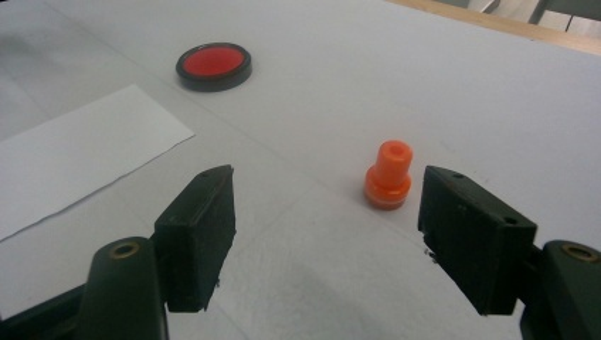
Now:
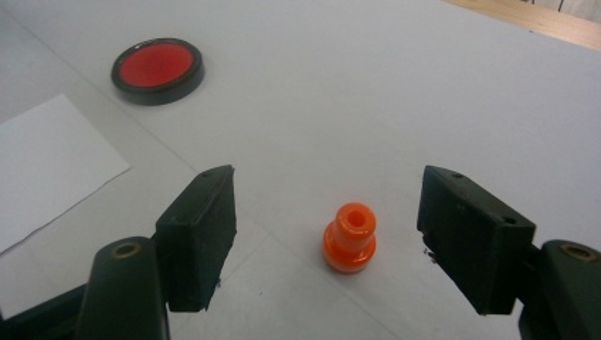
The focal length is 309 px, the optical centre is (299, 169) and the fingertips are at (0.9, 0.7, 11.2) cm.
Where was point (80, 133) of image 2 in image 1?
[150, 111]
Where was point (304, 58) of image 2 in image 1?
[336, 60]
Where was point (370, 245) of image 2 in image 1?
[407, 182]
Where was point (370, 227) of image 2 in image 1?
[408, 157]
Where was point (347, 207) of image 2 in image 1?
[388, 143]
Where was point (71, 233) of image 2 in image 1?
[149, 180]
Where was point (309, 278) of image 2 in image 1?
[354, 212]
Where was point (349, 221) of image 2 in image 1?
[391, 152]
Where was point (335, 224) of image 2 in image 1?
[376, 163]
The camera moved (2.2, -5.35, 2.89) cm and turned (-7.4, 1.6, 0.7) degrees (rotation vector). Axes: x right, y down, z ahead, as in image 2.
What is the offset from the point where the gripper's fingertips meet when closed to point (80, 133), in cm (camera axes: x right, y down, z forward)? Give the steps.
Match in image 1: (150, 111)
Lens distortion: small
Without the rotation = (150, 111) rotated by (7.4, -1.6, -0.7) degrees = (133, 69)
Shift in y = 69 - 133 = -64 px
Pixels from centre = 69 - 169 = -100 px
Depth = (focal length * move down - pixels from centre * move ahead) / shift = (309 * (-5.35) - (-100) * 2.89) / (-64) = (-1653.15 - (-289)) / (-64) = -1364.15 / (-64) = 21.3 cm
Right of the camera: about -15.3 cm
Down from the camera: about -2.5 cm
From the fingertips = (right, down, depth) - fingertips = (-15.3, -2.5, 21.3) - (0.9, 0.7, 11.2) = (-16.2, -3.2, 10.1) cm
Between the fingers? no
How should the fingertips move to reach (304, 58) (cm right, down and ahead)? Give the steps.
Match in image 1: (336, 60)
Lens distortion: small
Without the rotation = (336, 60) rotated by (7.4, -1.6, -0.7) degrees = (327, 13)
Shift in y = 13 - 58 = -45 px
Pixels from centre = 13 - 169 = -156 px
Depth = (focal length * move down - pixels from centre * move ahead) / shift = (309 * (-5.35) - (-156) * 2.89) / (-45) = (-1653.15 - (-450.84)) / (-45) = -1202.31 / (-45) = 26.7 cm
Right of the camera = (x - centre x) * depth / focal length = (304 - 299) * 26.7 / 309 = 0.4 cm
Down from the camera = (y - centre y) * depth / focal length = (58 - 169) * 26.7 / 309 = -9.6 cm
From the fingertips = (right, down, depth) - fingertips = (0.4, -9.6, 26.7) - (0.9, 0.7, 11.2) = (-0.5, -10.3, 15.5) cm
Between the fingers? no
